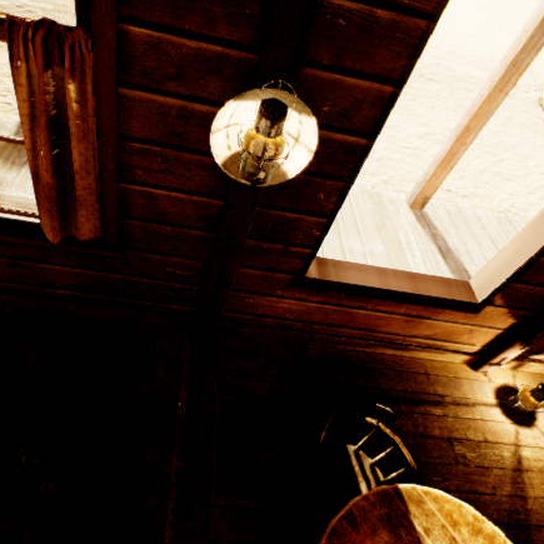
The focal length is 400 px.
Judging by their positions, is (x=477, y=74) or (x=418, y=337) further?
(x=477, y=74)

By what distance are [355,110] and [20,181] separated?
3171 millimetres

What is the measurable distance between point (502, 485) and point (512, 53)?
138 inches

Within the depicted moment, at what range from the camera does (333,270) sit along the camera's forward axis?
2751mm

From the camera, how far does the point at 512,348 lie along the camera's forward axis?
3248mm

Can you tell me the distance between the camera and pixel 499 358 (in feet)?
11.0

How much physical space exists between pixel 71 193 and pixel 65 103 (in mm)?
505

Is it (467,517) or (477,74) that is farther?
(477,74)

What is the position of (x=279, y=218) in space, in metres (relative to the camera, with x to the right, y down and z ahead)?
(0.03, -0.30, 2.25)

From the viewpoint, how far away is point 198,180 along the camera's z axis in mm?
2031

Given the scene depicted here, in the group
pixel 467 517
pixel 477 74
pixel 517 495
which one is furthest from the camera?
pixel 477 74

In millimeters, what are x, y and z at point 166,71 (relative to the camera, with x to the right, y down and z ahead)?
(-440, -828, 1620)

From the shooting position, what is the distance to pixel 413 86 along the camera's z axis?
896 cm

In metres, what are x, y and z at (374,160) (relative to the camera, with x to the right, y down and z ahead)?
(1.55, -1.73, 6.38)

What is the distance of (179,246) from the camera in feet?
7.82

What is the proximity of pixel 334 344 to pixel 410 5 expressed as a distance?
2.33 meters

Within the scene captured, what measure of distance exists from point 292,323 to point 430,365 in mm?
1278

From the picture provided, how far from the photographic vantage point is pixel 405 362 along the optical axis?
11.1 feet

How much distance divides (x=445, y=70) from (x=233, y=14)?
10594 millimetres

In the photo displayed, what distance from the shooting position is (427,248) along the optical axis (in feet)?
14.8

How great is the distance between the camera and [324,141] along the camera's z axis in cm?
191

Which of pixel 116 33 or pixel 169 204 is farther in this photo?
pixel 169 204

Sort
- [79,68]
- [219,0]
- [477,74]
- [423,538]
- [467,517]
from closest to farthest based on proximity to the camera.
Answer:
[219,0] < [79,68] < [423,538] < [467,517] < [477,74]
